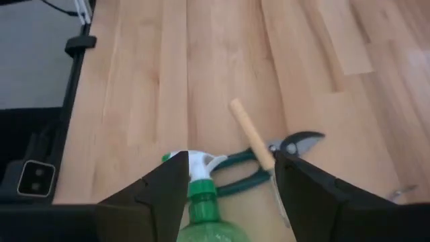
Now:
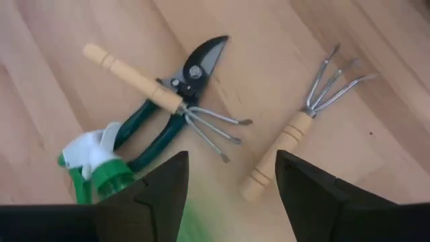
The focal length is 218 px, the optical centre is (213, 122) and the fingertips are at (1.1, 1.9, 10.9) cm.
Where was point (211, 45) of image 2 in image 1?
[308, 135]
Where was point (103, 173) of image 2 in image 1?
[199, 186]
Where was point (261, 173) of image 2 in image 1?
out of view
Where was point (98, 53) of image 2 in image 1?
[239, 107]
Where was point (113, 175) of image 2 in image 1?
[206, 191]
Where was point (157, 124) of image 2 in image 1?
[244, 170]
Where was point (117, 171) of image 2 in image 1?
[209, 189]
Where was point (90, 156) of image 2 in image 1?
[194, 168]
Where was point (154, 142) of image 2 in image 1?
[238, 182]
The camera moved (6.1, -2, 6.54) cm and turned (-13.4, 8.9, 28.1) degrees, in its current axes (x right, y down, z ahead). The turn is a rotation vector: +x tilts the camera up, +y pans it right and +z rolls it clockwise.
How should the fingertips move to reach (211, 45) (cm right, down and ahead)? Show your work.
Same point in image 1: (308, 135)
Lens distortion: small
Corrected for the turn = (308, 135) rotated by (13.4, -8.9, -28.1) degrees = (257, 48)
Disparity in x = 257 - 211 = 46 px
Pixels from centre = 257 - 213 = 44 px
Depth = (focal length × move right - pixels from centre × move ahead) / disparity = (218 × 6.1 - 44 × 6.54) / 46 = (1329.8 - 287.76) / 46 = 1042.04 / 46 = 22.7 cm
Right of the camera = (x - centre x) × depth / focal length = (211 - 213) × 22.7 / 218 = -0.2 cm
Down from the camera = (y - centre y) × depth / focal length = (45 - 122) × 22.7 / 218 = -8.0 cm
Offset = (right, down, depth) - fingertips = (-0.2, -8.0, 22.7) - (1.1, 1.9, 10.9) = (-1.3, -9.9, 11.8) cm
Between the fingers? no
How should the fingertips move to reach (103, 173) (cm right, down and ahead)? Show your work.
Same point in image 1: (199, 186)
Lens distortion: small
Corrected for the turn = (199, 186) rotated by (13.4, -8.9, -28.1) degrees = (186, 143)
Disparity in x = 186 - 103 = 83 px
Pixels from centre = 186 - 213 = -27 px
Depth = (focal length × move right - pixels from centre × move ahead) / disparity = (218 × 6.1 - (-27) × 6.54) / 83 = (1329.8 - (-176.58)) / 83 = 1506.38 / 83 = 18.1 cm
Right of the camera = (x - centre x) × depth / focal length = (103 - 213) × 18.1 / 218 = -9.1 cm
Down from the camera = (y - centre y) × depth / focal length = (173 - 122) × 18.1 / 218 = 4.2 cm
Offset = (right, down, depth) - fingertips = (-9.1, 4.2, 18.1) - (1.1, 1.9, 10.9) = (-10.2, 2.3, 7.2) cm
Between the fingers? no
